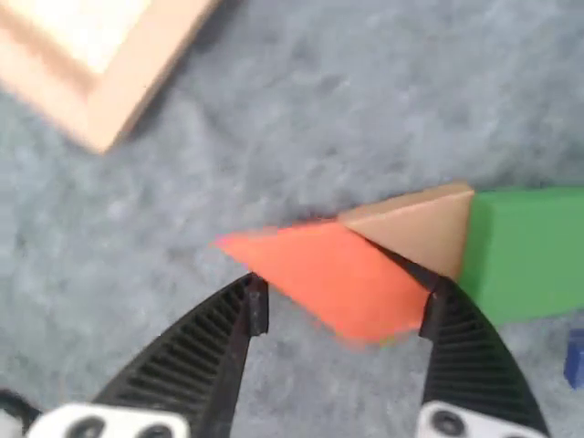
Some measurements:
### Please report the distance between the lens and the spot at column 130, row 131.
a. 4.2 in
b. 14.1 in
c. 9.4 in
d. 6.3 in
a

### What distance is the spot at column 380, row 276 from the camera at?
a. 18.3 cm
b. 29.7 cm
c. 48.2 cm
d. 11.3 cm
d

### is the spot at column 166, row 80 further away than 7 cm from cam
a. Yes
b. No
a

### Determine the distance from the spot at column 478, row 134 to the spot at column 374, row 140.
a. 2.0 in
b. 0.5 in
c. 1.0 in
c

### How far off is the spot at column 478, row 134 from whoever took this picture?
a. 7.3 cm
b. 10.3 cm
b

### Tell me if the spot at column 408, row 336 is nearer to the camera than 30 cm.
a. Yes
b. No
a

